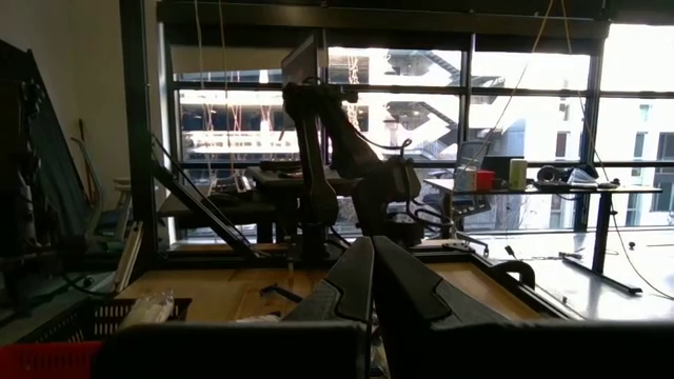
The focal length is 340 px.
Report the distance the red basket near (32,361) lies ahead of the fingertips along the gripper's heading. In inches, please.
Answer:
about 6.7 in
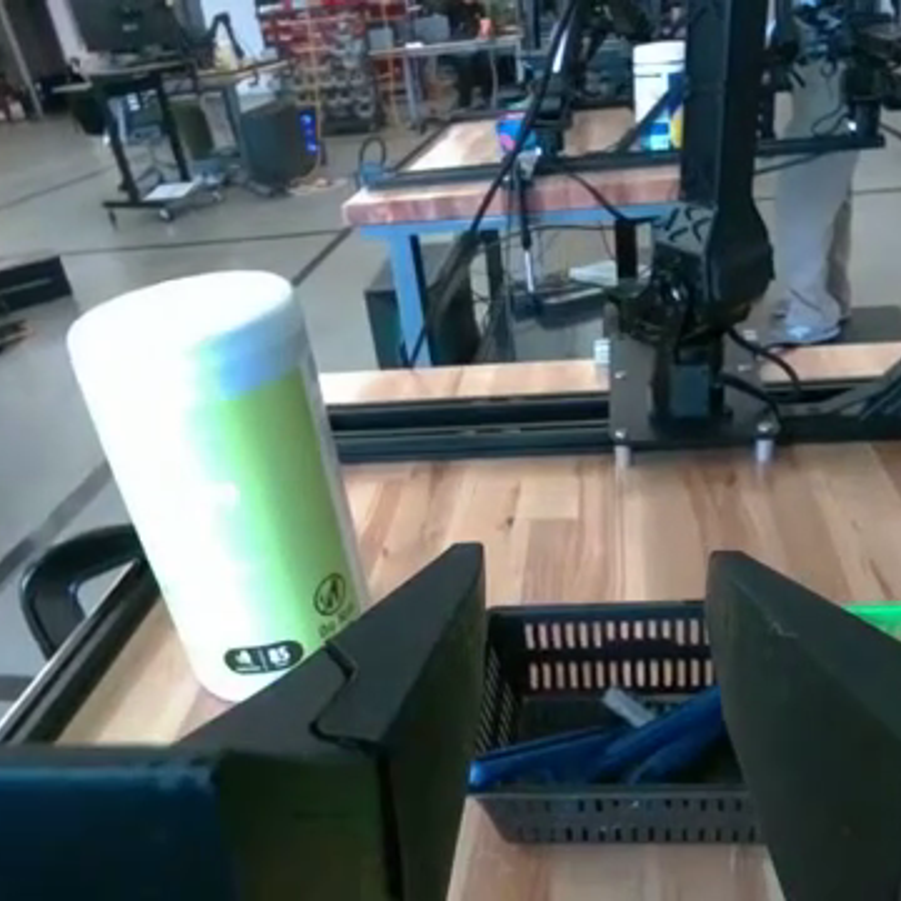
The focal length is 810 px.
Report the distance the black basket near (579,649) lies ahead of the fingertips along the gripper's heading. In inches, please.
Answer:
about 10.5 in
